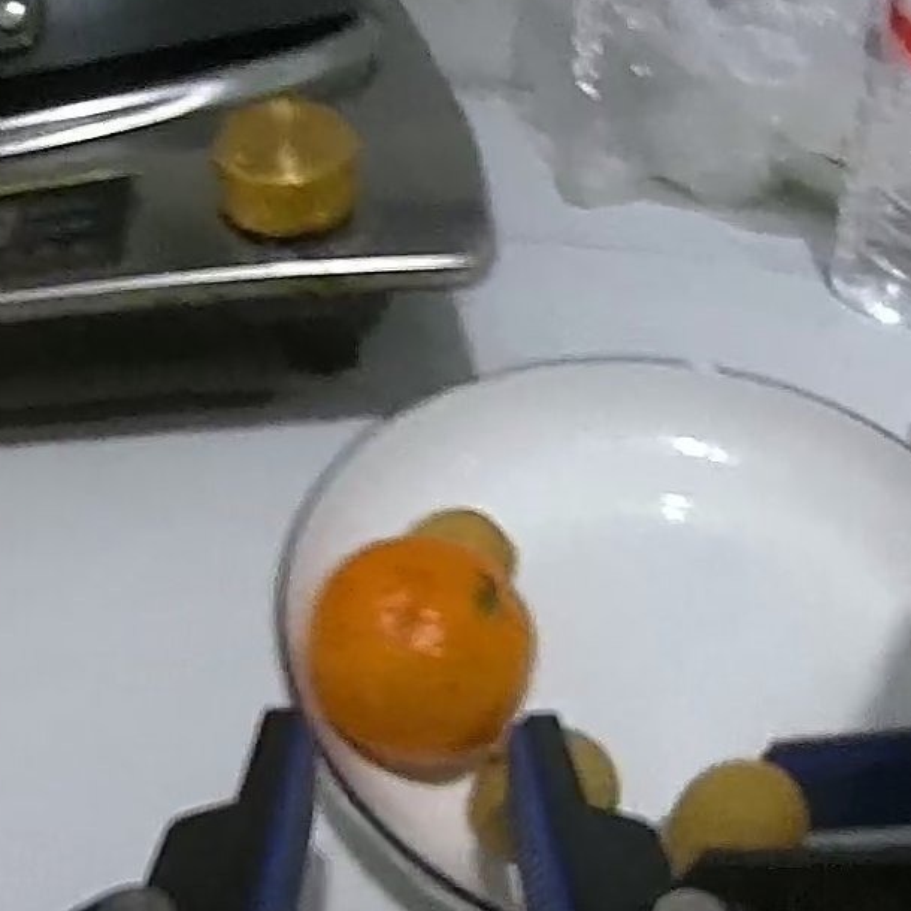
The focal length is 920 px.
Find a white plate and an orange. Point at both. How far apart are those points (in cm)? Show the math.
White plate: at (744, 563), depth ≈ 22.8 cm
Orange: at (420, 644), depth ≈ 15.8 cm
Difference across the image ≈ 8.7 cm
Depth difference = 22.8 - 15.8 = 7.0 cm
Distance = sqrt(difference across the image^2 + depth difference^2) = sqrt(8.7^2 + 7.0^2) = 11.2 cm
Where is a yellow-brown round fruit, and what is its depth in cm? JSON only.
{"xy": [744, 805], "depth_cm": 13.9}
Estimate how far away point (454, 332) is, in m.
0.335
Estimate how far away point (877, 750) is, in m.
0.139
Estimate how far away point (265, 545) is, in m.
0.247
